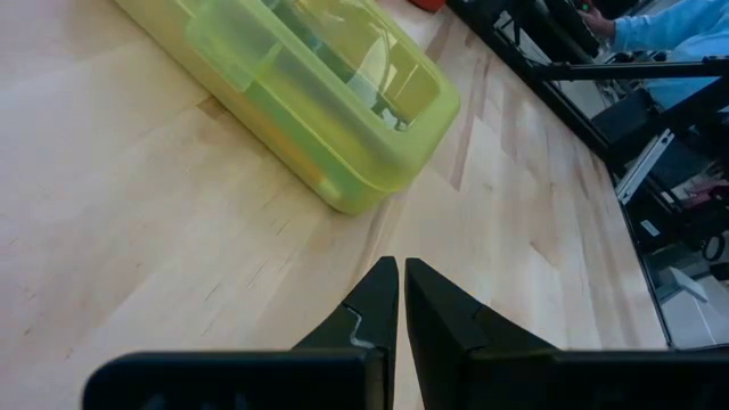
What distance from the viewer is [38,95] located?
138mm

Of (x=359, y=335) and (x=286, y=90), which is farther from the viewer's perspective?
(x=286, y=90)

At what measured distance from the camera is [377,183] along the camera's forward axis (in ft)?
0.59

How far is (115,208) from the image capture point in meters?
0.14

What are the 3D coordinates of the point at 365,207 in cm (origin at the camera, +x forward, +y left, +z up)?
(20.0, 0.1, 0.1)

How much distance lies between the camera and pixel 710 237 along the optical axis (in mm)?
708

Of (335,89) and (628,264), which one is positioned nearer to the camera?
(335,89)

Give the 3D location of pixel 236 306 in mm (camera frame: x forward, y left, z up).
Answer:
(146, 52, -39)

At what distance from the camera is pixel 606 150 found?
0.66m

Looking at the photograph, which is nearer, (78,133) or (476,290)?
(78,133)

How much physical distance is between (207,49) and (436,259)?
0.572 ft

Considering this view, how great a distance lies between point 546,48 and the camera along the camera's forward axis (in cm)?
84.3

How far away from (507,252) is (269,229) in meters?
0.20

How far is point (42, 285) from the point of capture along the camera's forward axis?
11.2cm

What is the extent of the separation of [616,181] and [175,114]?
2.294 feet

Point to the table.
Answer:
(401,271)

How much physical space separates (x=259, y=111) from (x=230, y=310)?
0.317ft

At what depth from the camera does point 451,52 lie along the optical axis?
476 millimetres
